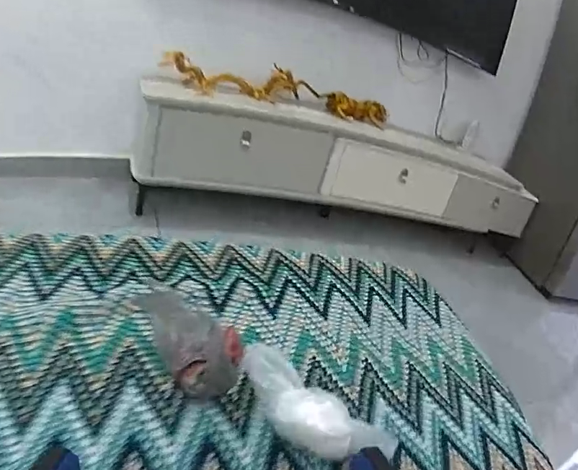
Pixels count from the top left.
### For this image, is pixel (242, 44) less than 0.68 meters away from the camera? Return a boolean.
false

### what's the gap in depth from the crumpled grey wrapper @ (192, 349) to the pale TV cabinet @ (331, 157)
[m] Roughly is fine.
approximately 1.3 meters

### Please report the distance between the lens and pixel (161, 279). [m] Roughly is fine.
approximately 0.3 meters

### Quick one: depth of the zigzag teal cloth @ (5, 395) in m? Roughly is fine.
approximately 0.2 meters

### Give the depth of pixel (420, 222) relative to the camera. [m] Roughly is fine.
approximately 2.1 meters

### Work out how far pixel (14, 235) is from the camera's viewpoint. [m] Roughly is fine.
approximately 0.3 meters

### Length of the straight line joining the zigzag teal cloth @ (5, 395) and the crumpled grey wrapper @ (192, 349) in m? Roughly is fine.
approximately 0.1 meters

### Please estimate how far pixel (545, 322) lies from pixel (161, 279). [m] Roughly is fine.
approximately 1.9 meters

